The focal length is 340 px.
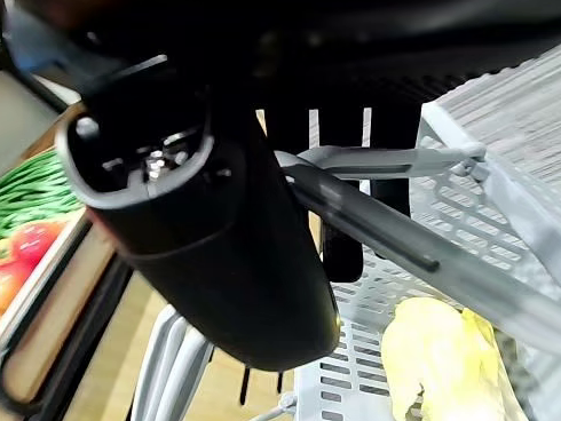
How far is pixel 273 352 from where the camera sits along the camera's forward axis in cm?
7.5

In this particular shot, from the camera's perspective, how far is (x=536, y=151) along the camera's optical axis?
785 mm

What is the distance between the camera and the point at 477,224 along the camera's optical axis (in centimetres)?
25.4

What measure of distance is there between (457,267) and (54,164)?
77.9 cm

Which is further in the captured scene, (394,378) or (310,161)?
(394,378)

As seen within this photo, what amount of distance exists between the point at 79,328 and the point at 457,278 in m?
0.467

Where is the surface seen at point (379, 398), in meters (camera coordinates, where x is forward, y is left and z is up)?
(0.302, -0.089, -0.169)

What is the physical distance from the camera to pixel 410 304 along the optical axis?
32.5 cm

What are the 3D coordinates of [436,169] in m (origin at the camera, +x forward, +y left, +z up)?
(0.114, -0.053, 0.014)

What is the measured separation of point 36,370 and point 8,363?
0.027 m

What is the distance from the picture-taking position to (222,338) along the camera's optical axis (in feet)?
0.233

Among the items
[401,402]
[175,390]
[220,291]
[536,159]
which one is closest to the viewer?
[220,291]

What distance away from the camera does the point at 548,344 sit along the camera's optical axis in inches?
2.91

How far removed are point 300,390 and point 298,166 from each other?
0.262m

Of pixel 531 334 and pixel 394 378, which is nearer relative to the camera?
pixel 531 334

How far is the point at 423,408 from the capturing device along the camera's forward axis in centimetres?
28.3

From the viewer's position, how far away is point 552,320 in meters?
0.072

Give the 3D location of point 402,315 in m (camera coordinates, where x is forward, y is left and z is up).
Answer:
(0.322, -0.117, -0.101)

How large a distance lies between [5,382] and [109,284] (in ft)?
0.482

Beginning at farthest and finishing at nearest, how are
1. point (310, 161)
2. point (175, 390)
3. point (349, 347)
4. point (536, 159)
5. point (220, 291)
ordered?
point (536, 159), point (349, 347), point (175, 390), point (310, 161), point (220, 291)

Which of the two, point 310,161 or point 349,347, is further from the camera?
point 349,347

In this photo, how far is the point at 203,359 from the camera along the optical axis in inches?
6.01
